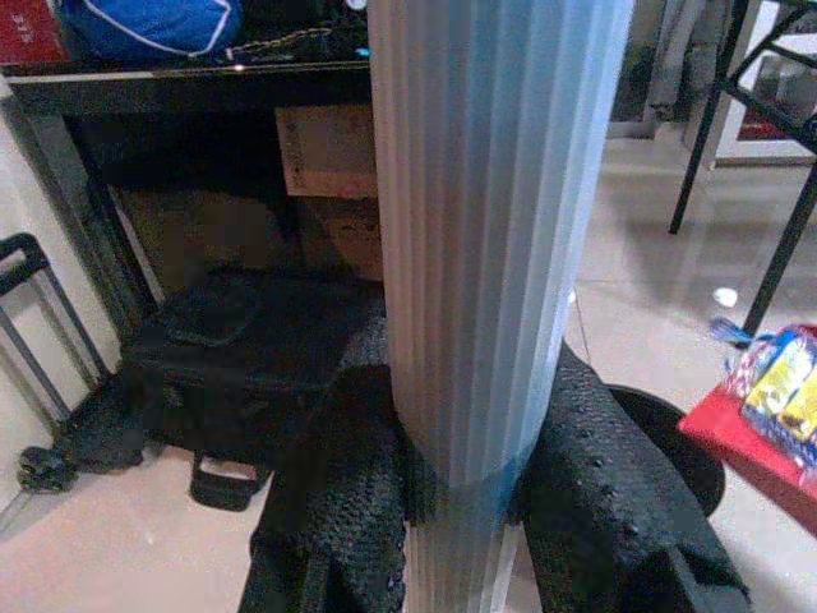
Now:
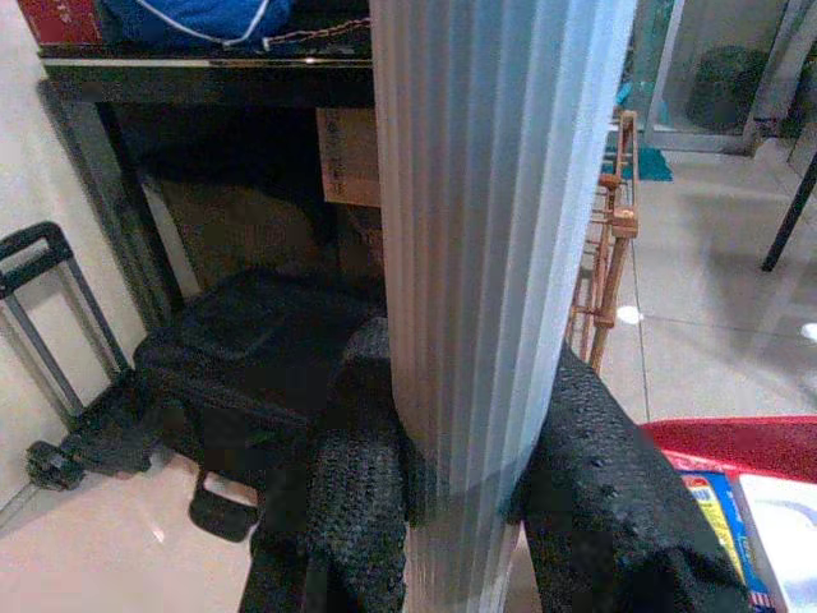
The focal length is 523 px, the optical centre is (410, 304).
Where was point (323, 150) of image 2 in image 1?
[284, 147]
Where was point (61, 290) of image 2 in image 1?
[36, 300]
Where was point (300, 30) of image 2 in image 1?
[255, 40]
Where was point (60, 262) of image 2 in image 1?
[37, 271]
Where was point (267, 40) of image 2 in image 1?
[230, 50]
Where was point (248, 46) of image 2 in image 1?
[211, 57]
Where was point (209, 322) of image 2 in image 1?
[189, 316]
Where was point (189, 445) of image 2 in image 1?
[180, 435]
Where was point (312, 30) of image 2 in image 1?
[265, 40]
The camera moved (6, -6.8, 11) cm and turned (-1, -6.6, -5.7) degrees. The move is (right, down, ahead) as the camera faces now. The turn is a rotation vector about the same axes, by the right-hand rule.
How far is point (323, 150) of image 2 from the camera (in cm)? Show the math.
Match in image 1: (284, 147)
Lens distortion: small
Without the rotation = (284, 147) rotated by (1, 6.6, 5.7) degrees = (362, 131)
Shift in x = 362 - 323 = 39 px
Pixels from centre = 362 - 410 = -48 px
Depth = (focal length * move right - pixels from centre * move ahead) / shift = (523 * 6 - (-48) * 11) / 39 = (3138 - (-528)) / 39 = 3666 / 39 = 94.0 cm
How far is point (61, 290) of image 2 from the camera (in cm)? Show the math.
Match in image 1: (36, 300)
Lens distortion: small
Without the rotation = (36, 300) rotated by (1, 6.6, 5.7) degrees = (123, 260)
Shift in x = 123 - 61 = 62 px
Pixels from centre = 123 - 410 = -287 px
Depth = (focal length * move right - pixels from centre * move ahead) / shift = (523 * 6 - (-287) * 11) / 62 = (3138 - (-3157)) / 62 = 6295 / 62 = 101.5 cm
